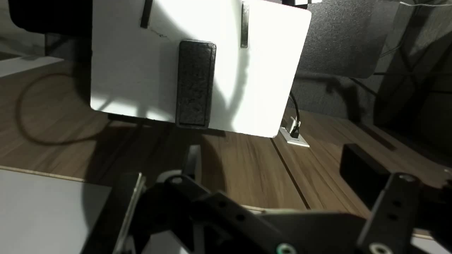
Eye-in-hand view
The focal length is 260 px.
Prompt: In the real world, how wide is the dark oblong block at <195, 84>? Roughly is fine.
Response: 5 cm or so.

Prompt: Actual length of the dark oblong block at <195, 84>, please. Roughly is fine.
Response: It measures roughly 13 cm.

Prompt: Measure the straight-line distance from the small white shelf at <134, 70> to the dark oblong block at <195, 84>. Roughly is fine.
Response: roughly 9 cm

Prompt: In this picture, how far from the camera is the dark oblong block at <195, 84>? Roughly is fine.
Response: That's 38 cm.

